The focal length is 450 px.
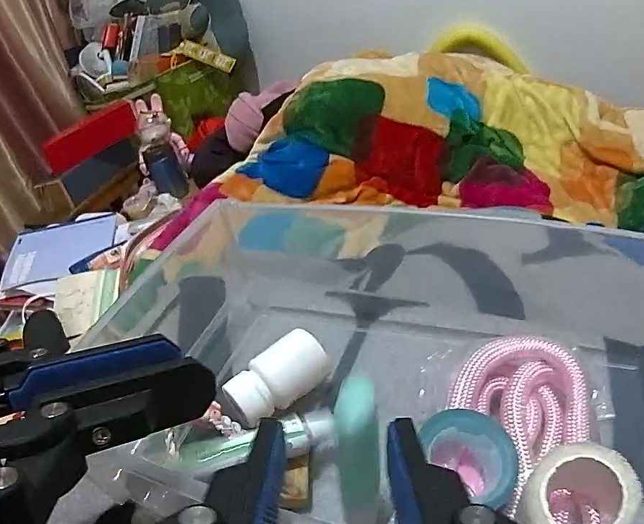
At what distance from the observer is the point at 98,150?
3.539 feet

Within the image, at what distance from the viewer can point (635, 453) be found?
0.499 ft

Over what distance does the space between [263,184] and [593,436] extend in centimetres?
55.4

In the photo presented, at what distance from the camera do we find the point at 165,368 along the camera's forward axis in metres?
0.114

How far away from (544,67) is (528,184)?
104.2 centimetres

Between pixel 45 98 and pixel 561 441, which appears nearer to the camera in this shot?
pixel 561 441

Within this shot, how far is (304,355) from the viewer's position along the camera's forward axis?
207 millimetres

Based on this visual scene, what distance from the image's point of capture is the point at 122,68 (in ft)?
5.202

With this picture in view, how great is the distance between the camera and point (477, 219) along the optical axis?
0.196 m

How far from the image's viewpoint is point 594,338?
0.205 meters

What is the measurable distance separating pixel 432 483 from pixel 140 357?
9.6 centimetres

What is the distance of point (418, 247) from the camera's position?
219 mm

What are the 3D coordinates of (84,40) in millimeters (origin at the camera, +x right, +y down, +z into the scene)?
(-1084, -1061, 1676)

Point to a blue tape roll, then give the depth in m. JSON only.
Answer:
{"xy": [459, 443], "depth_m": 0.136}

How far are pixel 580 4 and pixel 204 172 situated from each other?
4.265 ft

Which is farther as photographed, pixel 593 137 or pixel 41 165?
pixel 41 165

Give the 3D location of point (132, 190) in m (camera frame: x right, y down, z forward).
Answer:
(-0.534, -0.214, 1.182)

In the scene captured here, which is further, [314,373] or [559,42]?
[559,42]

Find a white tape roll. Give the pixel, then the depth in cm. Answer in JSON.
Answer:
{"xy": [582, 491], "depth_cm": 10.9}
